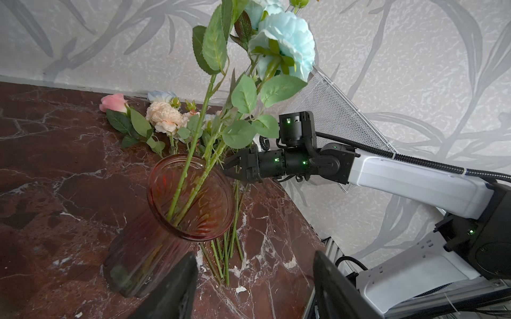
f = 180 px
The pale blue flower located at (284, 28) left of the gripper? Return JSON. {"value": false}
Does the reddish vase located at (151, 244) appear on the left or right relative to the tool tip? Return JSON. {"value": "left"}
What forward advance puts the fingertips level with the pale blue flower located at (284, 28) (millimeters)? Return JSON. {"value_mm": 148}
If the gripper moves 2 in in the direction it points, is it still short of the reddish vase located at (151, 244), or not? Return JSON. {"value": true}
